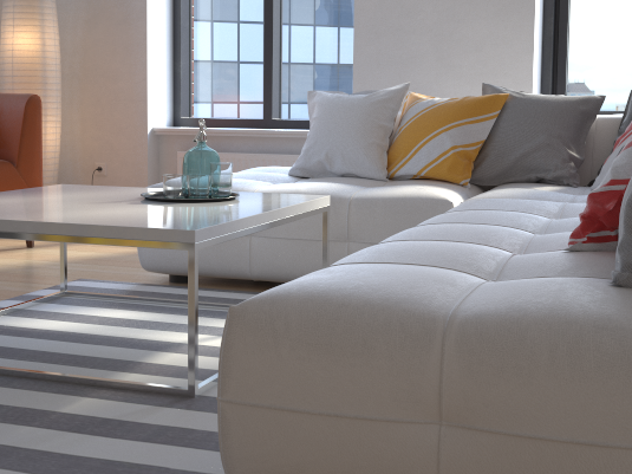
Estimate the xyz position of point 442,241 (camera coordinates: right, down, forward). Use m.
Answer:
(0.32, 0.01, 2.65)

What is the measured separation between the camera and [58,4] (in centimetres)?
644

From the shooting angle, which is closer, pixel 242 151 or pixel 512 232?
pixel 512 232

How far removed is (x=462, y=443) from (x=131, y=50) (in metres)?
4.97

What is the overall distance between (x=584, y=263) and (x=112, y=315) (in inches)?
76.9

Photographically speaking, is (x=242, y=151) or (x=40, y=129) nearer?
(x=40, y=129)

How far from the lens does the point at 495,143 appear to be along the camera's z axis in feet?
14.8

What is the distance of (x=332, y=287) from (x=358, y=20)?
4.12 meters

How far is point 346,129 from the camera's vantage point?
4684 mm

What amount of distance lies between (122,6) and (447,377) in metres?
5.02

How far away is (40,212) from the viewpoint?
303 centimetres

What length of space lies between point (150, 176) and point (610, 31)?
2.83 metres

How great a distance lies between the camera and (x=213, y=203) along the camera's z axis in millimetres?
3326

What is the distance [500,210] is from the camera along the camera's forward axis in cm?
336

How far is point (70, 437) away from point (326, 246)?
1.49 metres

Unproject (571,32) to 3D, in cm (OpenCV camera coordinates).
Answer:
(144, -116, 592)

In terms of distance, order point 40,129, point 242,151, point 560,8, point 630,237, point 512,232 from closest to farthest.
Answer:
point 630,237 → point 512,232 → point 40,129 → point 560,8 → point 242,151

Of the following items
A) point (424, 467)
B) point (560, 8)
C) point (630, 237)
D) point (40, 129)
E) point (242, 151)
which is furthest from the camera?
point (242, 151)

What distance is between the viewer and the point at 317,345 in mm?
1831

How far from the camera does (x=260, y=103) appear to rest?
6.58 meters

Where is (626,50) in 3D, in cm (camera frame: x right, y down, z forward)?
(173, -104, 583)

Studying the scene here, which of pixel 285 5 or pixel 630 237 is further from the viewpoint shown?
pixel 285 5

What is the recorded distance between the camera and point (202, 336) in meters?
3.40
